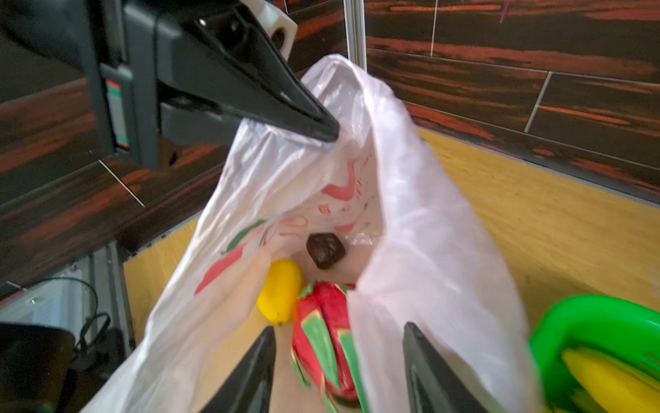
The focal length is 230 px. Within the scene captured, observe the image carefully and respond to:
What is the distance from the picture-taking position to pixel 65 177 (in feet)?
1.316

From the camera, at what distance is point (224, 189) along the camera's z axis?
5.08 inches

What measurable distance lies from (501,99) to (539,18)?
0.129 metres

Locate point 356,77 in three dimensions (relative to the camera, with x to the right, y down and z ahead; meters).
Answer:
(0.012, -0.072, 0.141)

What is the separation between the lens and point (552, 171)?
1.461 feet

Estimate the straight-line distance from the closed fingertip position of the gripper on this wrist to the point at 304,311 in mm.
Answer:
170

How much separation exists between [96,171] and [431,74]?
72.2cm

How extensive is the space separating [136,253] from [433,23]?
78.4 cm

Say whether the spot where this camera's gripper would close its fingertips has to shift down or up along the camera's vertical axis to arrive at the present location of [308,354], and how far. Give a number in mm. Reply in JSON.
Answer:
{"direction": "down", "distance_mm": 88}

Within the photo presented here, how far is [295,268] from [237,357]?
130mm

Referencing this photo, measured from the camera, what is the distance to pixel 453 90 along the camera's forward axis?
534mm

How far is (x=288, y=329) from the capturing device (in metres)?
0.312

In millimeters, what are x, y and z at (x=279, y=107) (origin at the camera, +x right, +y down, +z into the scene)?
(-26, -41, 106)

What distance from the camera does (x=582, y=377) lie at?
0.569 ft

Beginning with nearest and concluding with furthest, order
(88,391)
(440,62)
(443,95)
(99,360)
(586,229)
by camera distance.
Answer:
(88,391), (99,360), (586,229), (440,62), (443,95)

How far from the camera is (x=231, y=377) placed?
0.067 m

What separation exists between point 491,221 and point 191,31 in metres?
0.446

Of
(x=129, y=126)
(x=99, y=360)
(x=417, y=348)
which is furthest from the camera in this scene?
(x=99, y=360)

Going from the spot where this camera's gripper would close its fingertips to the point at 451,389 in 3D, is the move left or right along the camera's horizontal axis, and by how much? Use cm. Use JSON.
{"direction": "right", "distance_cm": 3.1}

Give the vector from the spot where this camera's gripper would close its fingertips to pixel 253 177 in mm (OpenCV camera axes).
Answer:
(-45, -64, 33)

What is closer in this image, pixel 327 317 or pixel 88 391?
pixel 327 317

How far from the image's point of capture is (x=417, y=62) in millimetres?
563

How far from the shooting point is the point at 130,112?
3.82 inches

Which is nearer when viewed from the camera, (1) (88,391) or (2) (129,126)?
(2) (129,126)

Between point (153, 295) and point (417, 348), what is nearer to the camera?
point (417, 348)

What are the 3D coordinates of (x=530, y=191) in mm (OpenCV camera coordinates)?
(351, -21, 419)

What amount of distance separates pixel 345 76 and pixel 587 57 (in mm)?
450
